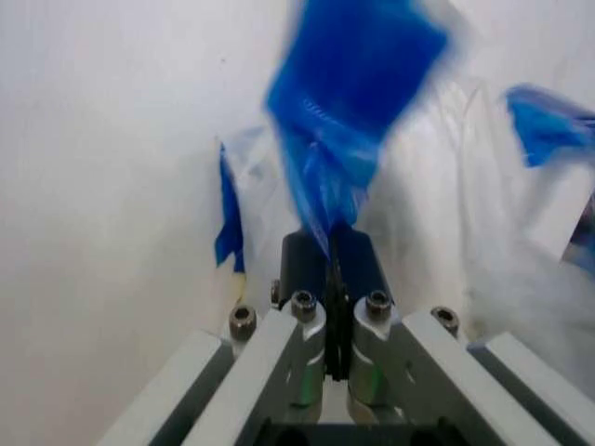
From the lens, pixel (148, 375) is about 0.373 m away.
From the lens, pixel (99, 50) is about 0.255 m away.
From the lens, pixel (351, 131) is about 0.119 m away.
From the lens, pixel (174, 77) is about 0.278 m away.
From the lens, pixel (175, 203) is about 0.315 m away.
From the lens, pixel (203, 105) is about 0.293 m away.
